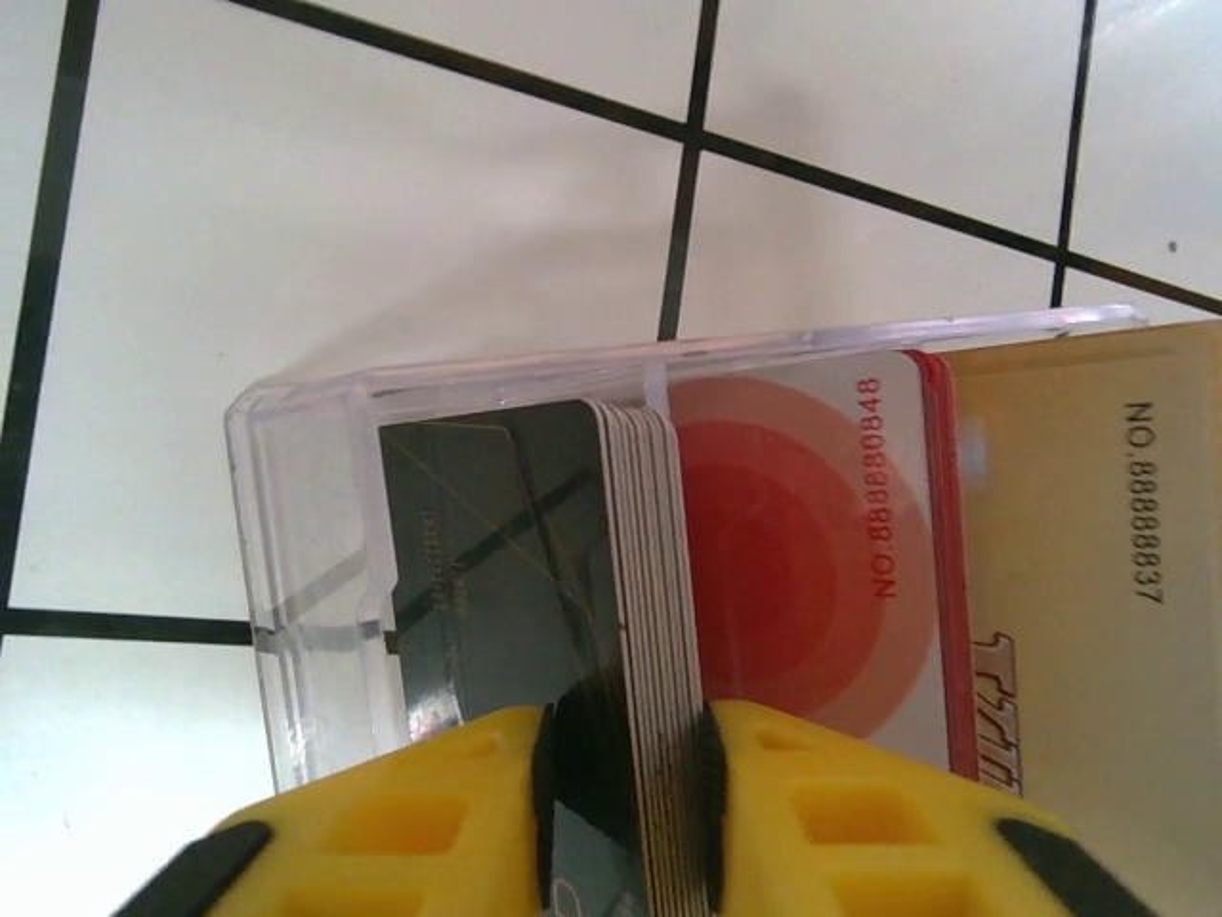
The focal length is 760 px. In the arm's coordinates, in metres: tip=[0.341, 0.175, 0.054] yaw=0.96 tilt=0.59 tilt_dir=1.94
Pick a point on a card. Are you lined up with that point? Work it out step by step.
Card: at (1093, 478)
Where the gripper would land: (627, 745)
Offset right in the image ≈ 0.059 m
Offset up in the image ≈ 0.031 m
Image right, in the arm's axes = (cos(yaw), sin(yaw)) = (cos(0.96), sin(0.96)) = (0.574, 0.819)
Image up, in the arm's axes = (-sin(yaw), cos(yaw)) = (-0.819, 0.574)
Move = offset right * image right + offset up * image up = 0.059 * (0.574, 0.819) + 0.031 * (-0.819, 0.574) = (0.008, 0.066) m
Goal = tip + move = (0.341, 0.175) + (0.008, 0.066) = (0.349, 0.241) m
Length of the move = sqrt(0.008^2 + 0.066^2) = 0.066 m
Lined up (within 0.02 m)? 0.066 >= 0.02, so no
